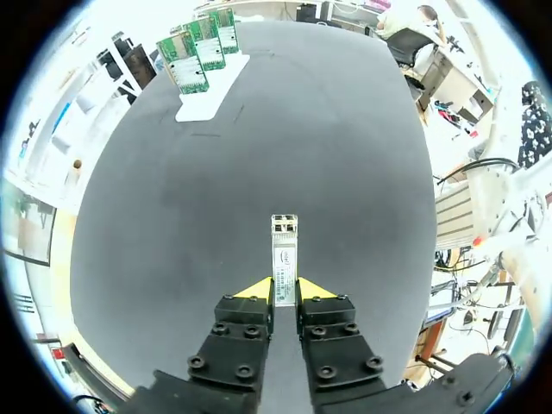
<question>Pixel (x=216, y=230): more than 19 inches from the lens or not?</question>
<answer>nope</answer>
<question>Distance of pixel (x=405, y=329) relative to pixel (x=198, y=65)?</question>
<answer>~451 millimetres</answer>
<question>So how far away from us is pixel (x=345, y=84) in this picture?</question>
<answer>It's about 276 millimetres away.</answer>
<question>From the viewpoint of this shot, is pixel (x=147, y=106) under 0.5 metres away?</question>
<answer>yep</answer>
